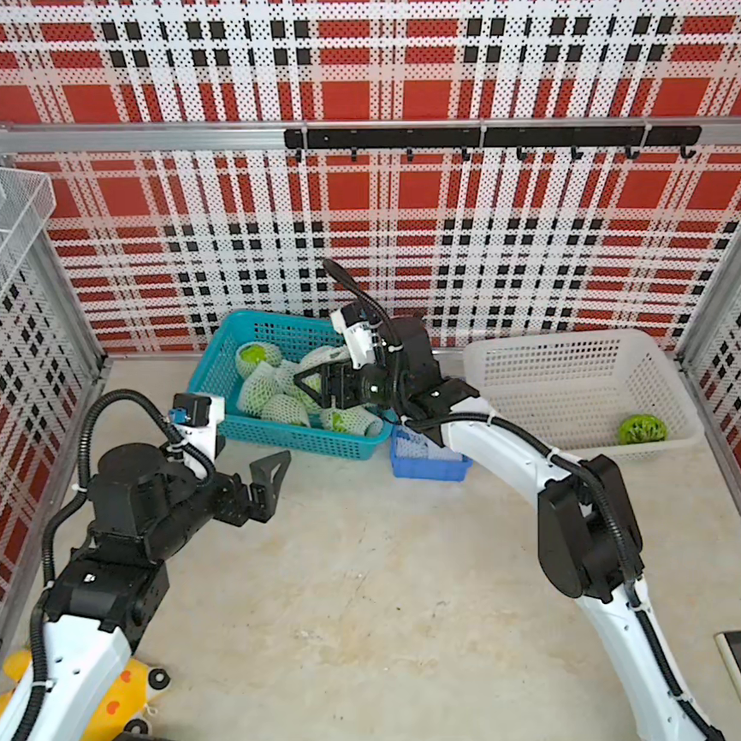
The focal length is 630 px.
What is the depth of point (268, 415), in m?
1.053
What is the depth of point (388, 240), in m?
1.092
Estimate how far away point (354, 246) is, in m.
1.097
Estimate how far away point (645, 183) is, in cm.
99.9
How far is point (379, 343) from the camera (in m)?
0.803
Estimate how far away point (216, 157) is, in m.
0.962
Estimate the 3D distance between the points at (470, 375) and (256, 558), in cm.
46.7
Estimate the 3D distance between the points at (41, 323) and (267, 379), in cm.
40.9
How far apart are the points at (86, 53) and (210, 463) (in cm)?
60.8
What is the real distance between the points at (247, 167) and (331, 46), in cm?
22.2
